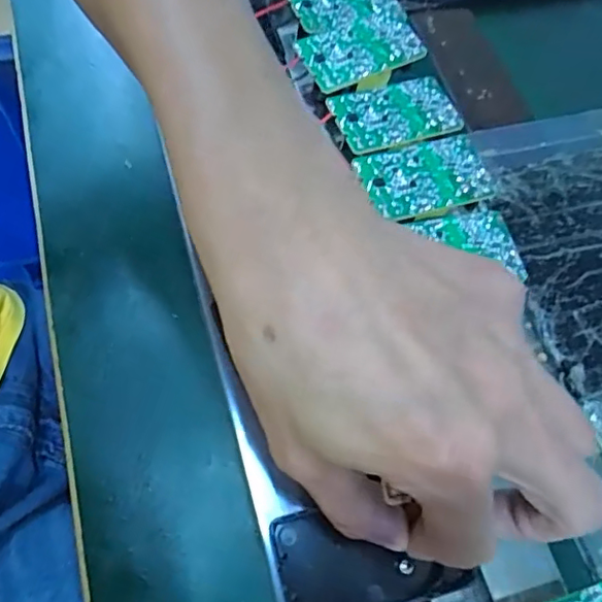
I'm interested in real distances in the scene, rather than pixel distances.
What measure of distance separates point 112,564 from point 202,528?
1.82 inches

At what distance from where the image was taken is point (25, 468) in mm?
407

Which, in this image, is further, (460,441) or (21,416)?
(21,416)

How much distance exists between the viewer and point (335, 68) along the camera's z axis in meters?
0.31

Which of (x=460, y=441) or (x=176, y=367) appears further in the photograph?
(x=176, y=367)

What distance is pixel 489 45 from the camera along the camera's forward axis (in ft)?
1.49

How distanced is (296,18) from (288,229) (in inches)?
7.95

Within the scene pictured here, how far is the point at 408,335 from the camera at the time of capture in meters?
0.17

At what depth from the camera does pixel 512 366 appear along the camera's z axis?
17.4 centimetres

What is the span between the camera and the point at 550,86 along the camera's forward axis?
431 millimetres

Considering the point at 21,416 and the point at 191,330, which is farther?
the point at 21,416

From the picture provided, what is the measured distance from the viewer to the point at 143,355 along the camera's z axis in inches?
13.05

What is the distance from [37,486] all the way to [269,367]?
0.31 metres

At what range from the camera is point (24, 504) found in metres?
0.40

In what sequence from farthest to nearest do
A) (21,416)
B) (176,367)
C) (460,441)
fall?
(21,416) > (176,367) > (460,441)

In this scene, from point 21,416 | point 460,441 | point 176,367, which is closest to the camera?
point 460,441

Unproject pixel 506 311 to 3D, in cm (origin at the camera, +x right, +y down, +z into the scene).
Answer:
(6.1, 0.4, 18.2)

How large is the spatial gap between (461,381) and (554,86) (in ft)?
1.13

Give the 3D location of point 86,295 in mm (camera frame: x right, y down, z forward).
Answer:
(-131, -3, 347)

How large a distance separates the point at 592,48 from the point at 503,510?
0.38 meters

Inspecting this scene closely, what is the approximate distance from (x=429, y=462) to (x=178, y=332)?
21.0 centimetres

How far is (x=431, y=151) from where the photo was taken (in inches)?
11.57

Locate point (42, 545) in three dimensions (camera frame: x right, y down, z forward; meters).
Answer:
(-0.175, 0.165, 0.381)
